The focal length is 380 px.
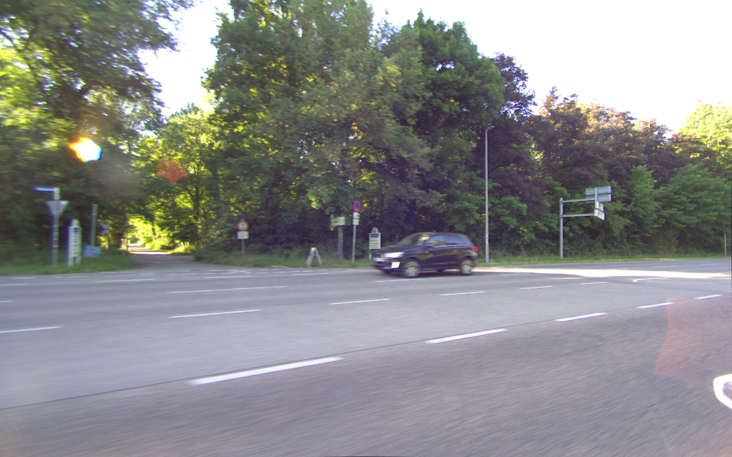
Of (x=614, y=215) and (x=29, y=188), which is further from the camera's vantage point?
(x=614, y=215)

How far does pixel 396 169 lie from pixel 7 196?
1924 cm

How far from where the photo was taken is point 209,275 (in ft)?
41.3

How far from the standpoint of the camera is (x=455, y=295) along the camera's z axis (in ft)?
29.4

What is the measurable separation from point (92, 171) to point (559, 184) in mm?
30961

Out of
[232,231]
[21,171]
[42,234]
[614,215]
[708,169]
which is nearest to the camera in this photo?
[21,171]

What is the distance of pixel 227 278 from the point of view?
11892 millimetres

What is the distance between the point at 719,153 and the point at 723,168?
1824mm

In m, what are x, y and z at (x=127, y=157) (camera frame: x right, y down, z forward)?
(-14.74, -4.34, 22.93)

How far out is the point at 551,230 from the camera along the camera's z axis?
105 ft

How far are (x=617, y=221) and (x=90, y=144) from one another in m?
39.8

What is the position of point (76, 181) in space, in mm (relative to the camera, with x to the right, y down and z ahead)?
(-13928, -2305, 17912)

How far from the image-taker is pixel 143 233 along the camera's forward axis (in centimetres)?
7871

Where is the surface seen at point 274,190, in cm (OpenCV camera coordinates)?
(-531, -218, 2110)

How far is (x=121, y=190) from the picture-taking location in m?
20.2

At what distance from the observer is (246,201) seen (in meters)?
25.5

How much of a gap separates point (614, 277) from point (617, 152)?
2858cm

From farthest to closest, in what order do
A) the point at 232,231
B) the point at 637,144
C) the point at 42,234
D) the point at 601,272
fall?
the point at 637,144, the point at 232,231, the point at 42,234, the point at 601,272

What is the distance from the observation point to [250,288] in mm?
9611

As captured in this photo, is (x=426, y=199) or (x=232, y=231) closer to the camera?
(x=426, y=199)

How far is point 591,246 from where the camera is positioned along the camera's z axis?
32.8 metres

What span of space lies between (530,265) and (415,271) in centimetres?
695
